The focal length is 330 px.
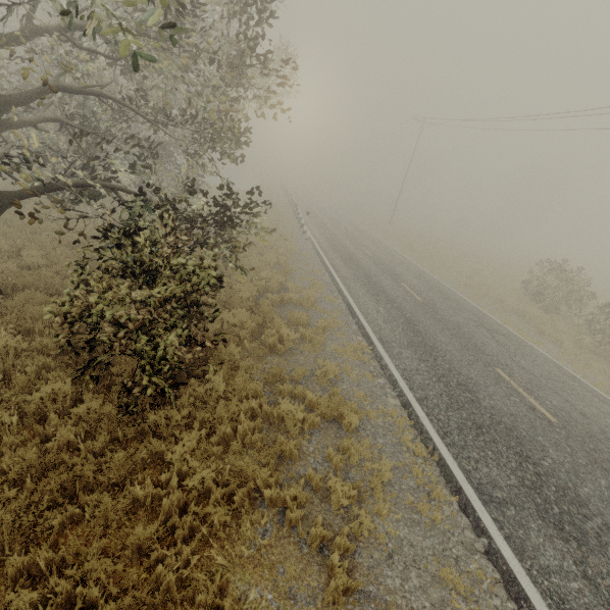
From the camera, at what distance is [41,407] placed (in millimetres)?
5485

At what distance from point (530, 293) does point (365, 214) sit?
2733cm

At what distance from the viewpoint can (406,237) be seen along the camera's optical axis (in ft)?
108

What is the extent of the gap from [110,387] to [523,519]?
7792 millimetres

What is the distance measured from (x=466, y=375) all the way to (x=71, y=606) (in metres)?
9.25

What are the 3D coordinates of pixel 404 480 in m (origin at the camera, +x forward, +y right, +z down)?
(5.87, 1.76, 3.11)

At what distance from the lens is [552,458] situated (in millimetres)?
6916

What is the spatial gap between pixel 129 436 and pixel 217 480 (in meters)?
1.67

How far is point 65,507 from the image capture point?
4.27m

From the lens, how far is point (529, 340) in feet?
45.2

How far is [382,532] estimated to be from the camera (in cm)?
491

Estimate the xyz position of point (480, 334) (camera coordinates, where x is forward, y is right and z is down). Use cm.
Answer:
(1268, 676, 110)

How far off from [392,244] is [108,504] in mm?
28394

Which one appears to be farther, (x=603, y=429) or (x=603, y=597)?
(x=603, y=429)

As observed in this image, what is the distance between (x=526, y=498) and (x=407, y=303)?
352 inches

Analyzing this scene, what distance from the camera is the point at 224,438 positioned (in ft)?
19.4

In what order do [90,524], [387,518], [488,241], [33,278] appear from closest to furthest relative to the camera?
[90,524]
[387,518]
[33,278]
[488,241]

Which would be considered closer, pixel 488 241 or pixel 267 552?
pixel 267 552

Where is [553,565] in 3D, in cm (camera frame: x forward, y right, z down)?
(486, 359, 377)

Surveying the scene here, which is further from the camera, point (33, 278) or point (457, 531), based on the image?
point (33, 278)

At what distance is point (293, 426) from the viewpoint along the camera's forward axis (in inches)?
254

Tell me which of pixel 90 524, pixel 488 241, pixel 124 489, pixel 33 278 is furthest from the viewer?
pixel 488 241
